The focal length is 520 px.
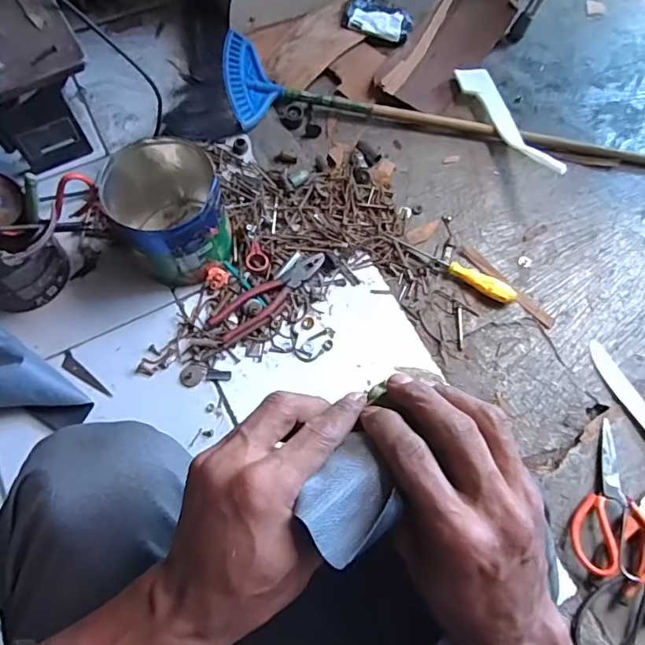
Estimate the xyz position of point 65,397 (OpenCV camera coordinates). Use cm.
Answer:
(-34.1, 10.0, 68.5)

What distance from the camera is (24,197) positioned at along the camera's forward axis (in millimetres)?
662

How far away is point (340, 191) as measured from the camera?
2.760ft

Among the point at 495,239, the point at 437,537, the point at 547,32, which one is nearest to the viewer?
the point at 437,537

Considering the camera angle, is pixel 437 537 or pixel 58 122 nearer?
pixel 437 537

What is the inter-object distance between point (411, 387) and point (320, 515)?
0.085 metres

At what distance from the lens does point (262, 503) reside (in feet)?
0.820

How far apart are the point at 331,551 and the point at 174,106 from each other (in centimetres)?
83.4

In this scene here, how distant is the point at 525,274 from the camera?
81.2 centimetres

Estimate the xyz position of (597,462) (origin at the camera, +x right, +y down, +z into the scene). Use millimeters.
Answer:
(375, 192, 705)

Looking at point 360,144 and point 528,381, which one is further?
point 360,144

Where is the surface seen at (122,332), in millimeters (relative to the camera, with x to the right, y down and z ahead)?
(-290, 14, 748)

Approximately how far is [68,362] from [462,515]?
0.638 meters

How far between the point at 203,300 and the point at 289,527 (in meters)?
0.548

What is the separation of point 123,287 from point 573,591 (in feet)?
2.441

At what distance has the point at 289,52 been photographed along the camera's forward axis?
0.942 metres

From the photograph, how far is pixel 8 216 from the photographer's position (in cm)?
66.2

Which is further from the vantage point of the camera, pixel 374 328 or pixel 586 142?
pixel 586 142

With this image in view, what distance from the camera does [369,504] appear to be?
0.266 metres

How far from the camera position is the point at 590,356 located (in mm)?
759

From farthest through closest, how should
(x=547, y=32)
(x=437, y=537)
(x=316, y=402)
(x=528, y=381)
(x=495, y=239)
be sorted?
(x=547, y=32) > (x=495, y=239) > (x=528, y=381) > (x=316, y=402) > (x=437, y=537)

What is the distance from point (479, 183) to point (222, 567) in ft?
2.559

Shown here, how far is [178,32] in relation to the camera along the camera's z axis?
3.132 feet
